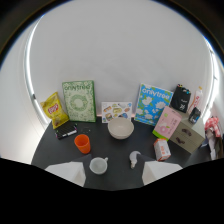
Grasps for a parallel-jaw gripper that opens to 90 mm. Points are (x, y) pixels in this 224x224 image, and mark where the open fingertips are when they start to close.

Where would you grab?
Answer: [[74, 146], [91, 140]]

